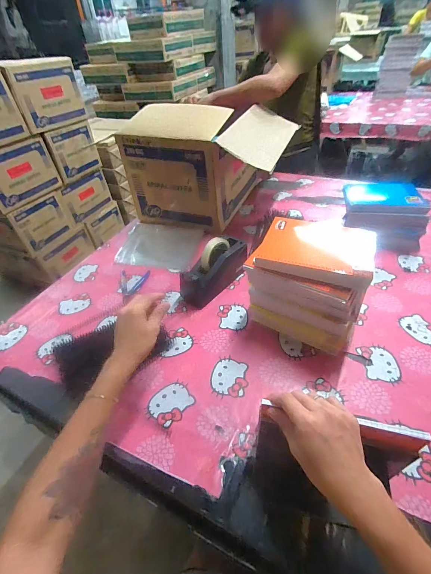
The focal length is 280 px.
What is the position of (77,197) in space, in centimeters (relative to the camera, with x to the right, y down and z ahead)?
(-98.6, -64.4, 201.2)

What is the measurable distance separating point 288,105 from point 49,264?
1.85 meters

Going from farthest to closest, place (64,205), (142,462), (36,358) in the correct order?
(64,205), (36,358), (142,462)

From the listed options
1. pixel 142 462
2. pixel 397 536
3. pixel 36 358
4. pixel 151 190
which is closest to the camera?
pixel 397 536

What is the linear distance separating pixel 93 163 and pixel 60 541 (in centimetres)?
223.4

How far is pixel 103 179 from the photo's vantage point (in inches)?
85.84

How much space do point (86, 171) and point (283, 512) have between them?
2243 millimetres

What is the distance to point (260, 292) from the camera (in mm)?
586

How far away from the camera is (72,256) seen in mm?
2182

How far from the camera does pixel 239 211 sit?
106.9 cm

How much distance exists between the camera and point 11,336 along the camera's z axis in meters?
0.70

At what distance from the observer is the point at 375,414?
19.85 inches

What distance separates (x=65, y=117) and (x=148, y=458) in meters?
2.05

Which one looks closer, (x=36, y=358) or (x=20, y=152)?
(x=36, y=358)

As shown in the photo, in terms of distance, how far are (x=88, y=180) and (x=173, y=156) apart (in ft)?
4.93

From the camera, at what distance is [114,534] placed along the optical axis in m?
1.13

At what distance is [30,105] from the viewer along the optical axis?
62.07 inches

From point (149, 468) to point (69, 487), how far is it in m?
0.15

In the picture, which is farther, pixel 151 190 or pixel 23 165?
pixel 23 165

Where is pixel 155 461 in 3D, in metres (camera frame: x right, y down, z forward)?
(-0.101, 0.296, 0.475)

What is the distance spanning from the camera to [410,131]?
67.86 inches

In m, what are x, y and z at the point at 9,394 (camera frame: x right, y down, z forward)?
(-0.436, 0.228, 0.595)

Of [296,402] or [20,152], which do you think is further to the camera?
[20,152]
